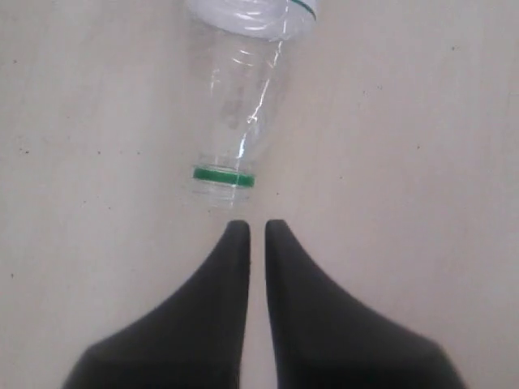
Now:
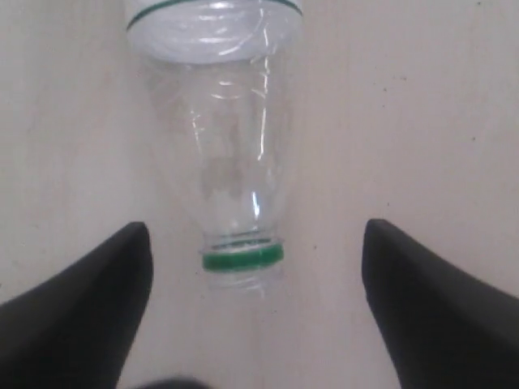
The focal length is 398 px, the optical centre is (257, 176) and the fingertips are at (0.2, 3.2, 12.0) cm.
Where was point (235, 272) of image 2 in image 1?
[215, 184]
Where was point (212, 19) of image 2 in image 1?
[249, 1]
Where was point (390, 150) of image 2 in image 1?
[353, 140]
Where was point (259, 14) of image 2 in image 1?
[285, 10]
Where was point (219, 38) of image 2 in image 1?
[250, 17]
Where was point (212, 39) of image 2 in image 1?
[244, 16]
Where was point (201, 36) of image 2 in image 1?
[237, 11]
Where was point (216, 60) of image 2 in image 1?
[243, 32]
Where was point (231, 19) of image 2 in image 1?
[263, 7]
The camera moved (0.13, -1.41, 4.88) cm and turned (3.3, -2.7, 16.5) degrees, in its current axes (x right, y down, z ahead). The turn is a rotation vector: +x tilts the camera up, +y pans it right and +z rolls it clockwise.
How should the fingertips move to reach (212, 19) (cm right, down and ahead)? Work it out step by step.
In image 1: (249, 1)
Lens distortion: small, but the point shifts too little to triangulate reliably
Depth by eye ≈ 18.1 cm
Right of the camera = (x - centre x) · depth / focal length = (212 - 257) · 18.1 / 398 = -2.0 cm
Down from the camera = (y - centre y) · depth / focal length = (19 - 176) · 18.1 / 398 = -7.1 cm
From the fingertips = (right, down, depth) - fingertips = (-2.0, -7.1, 18.1) - (0.2, 3.2, 12.0) = (-2.2, -10.3, 6.1) cm
Between the fingers? no
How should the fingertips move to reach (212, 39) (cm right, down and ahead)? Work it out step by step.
In image 1: (244, 16)
Lens distortion: small, but the point shifts too little to triangulate reliably
Depth by eye ≈ 18.1 cm
Right of the camera = (x - centre x) · depth / focal length = (212 - 257) · 18.1 / 398 = -2.0 cm
Down from the camera = (y - centre y) · depth / focal length = (39 - 176) · 18.1 / 398 = -6.2 cm
From the fingertips = (right, down, depth) - fingertips = (-2.0, -6.2, 18.1) - (0.2, 3.2, 12.0) = (-2.2, -9.4, 6.1) cm
Between the fingers? no
